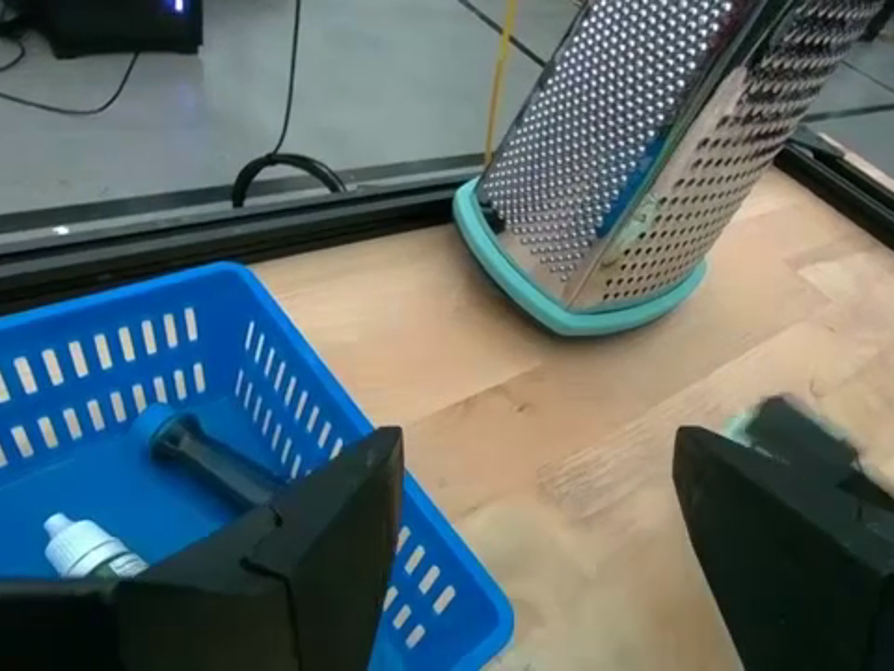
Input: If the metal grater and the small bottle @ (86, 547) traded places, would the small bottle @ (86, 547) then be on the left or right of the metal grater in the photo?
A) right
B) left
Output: A
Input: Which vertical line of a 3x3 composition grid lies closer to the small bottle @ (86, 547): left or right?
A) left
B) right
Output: A
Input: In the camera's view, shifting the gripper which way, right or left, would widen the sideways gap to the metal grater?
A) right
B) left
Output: B
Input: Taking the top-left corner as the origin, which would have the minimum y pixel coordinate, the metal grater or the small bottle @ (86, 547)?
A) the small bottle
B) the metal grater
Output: B
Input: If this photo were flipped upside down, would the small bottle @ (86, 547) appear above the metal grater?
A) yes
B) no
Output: A
